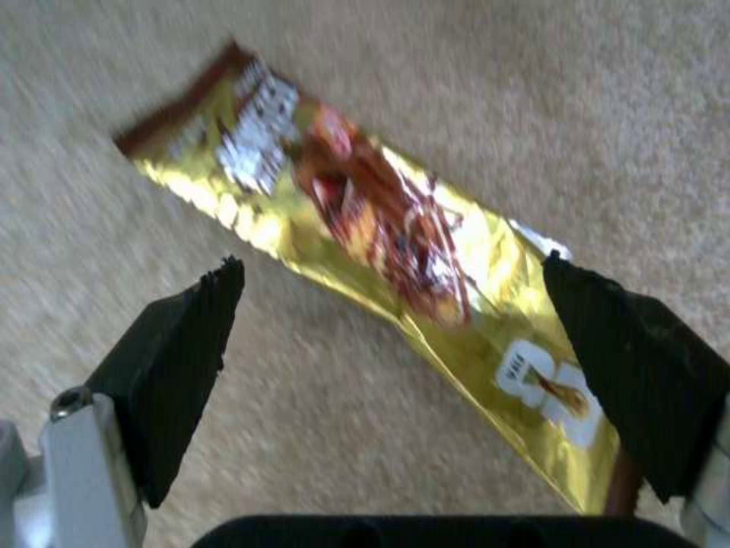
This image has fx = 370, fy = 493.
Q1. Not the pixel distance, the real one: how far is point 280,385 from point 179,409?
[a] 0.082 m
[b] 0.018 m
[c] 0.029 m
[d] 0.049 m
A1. [d]

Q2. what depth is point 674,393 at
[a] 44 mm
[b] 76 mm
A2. [b]

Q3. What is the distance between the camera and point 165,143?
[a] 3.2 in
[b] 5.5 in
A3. [b]

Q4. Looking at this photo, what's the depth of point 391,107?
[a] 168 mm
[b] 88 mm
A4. [a]

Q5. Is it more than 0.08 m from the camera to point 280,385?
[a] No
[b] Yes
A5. [b]

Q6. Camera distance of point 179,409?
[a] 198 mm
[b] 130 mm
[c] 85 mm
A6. [c]

